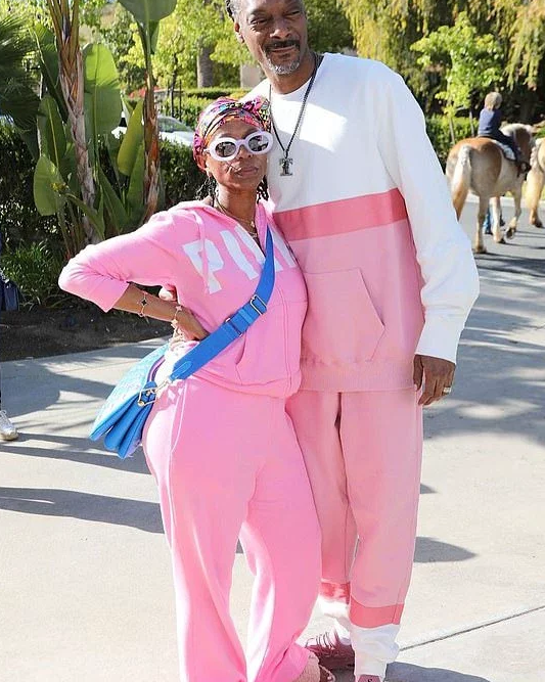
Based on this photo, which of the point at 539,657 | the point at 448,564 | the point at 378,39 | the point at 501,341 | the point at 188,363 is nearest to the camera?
the point at 188,363

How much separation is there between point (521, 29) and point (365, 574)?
22.8 m

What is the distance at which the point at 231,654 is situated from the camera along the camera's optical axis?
8.81 feet

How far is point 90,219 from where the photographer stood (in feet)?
26.8

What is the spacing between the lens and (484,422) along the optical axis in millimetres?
5637

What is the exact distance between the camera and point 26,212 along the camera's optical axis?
899 cm

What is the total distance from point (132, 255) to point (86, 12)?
60.2ft

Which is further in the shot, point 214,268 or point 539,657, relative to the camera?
point 539,657

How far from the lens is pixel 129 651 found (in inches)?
126

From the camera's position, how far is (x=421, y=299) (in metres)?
2.68

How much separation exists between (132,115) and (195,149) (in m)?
5.91

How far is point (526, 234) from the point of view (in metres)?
14.5

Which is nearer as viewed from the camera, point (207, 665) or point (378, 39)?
point (207, 665)

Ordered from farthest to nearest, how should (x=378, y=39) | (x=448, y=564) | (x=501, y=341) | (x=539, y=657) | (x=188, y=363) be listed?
(x=378, y=39) > (x=501, y=341) > (x=448, y=564) > (x=539, y=657) > (x=188, y=363)

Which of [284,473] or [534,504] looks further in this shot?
[534,504]

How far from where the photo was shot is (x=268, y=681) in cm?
287

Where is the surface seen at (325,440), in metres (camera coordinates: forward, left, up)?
(2.78, -0.16, -0.30)

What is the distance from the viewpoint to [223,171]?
104 inches

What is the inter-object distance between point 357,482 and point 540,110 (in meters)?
32.7

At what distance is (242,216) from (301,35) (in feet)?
1.76

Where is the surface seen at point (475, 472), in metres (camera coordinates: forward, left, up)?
(4.87, -1.08, -0.70)

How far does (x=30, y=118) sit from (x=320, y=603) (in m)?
6.70

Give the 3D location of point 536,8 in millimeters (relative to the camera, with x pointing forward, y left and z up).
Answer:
(22351, -6357, 8005)
